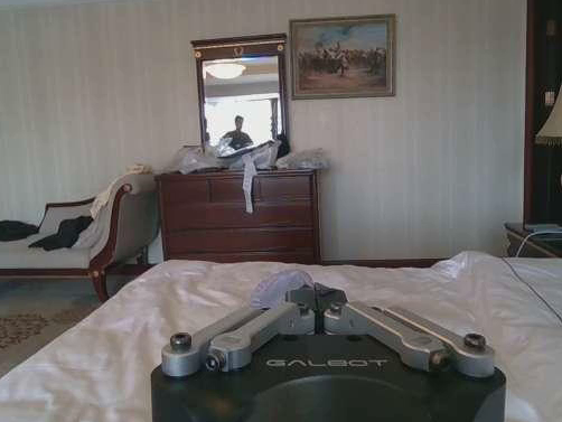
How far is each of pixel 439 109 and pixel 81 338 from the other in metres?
3.03

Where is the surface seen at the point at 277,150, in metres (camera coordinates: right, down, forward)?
(-0.028, -0.442, 3.194)

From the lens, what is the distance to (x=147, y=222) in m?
3.46

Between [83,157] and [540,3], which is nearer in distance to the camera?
[540,3]

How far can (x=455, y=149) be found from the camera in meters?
3.38

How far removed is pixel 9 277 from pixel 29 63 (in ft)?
5.96

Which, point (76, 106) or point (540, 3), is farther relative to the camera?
point (76, 106)

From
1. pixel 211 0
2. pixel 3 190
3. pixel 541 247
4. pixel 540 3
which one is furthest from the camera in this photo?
pixel 3 190

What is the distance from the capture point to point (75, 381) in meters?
0.90

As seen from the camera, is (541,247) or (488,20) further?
(488,20)

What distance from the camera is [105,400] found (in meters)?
0.82

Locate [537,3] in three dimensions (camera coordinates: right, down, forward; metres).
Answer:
(1.829, -1.475, 3.006)

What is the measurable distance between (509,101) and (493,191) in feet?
2.31

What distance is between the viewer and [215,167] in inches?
127.12

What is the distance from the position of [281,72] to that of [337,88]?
0.46 metres

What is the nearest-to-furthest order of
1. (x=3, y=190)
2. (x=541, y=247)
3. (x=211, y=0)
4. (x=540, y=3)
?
(x=541, y=247) → (x=540, y=3) → (x=211, y=0) → (x=3, y=190)

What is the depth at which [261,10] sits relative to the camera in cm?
339.9

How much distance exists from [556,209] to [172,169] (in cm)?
286.8

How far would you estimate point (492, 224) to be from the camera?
3.43 m

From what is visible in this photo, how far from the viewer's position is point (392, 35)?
3.29 m

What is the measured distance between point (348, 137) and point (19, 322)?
8.733ft

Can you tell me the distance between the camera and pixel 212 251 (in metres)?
3.23

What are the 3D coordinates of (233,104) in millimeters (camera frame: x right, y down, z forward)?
(-380, -853, 3496)
